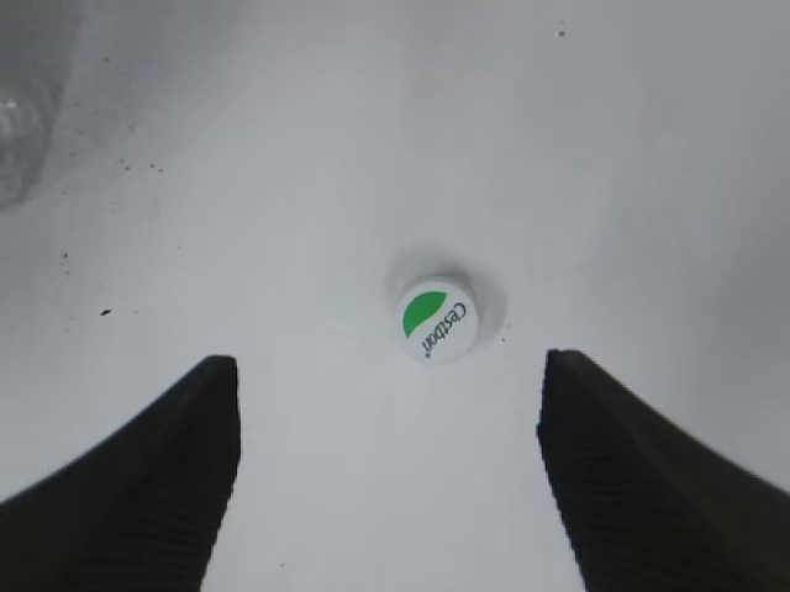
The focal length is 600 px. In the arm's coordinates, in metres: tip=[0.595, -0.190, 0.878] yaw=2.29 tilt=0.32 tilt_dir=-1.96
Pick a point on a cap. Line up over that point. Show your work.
Cap: at (436, 322)
Spot straight below the gripper: (423, 312)
Gap right in the picture ≈ 0.004 m
Gap up in the picture ≈ -0.003 m
Picture right, in the arm's axes = (cos(yaw), sin(yaw)) = (cos(2.29), sin(2.29)) = (-0.659, 0.752)
Picture up, in the arm's axes = (-sin(yaw), cos(yaw)) = (-0.752, -0.659)
Move = gap right × picture right + gap up × picture up = 0.004 × (-0.659, 0.752) + (-0.003) × (-0.752, -0.659) = (0.000, 0.005) m
Target = tip + move = (0.595, -0.190) + (0.000, 0.005) = (0.595, -0.185) m
Distance to move = √(0.000² + 0.005²) = 0.005 m
Lined up before moving (within 0.02 m)? 0.005 < 0.02, so yes
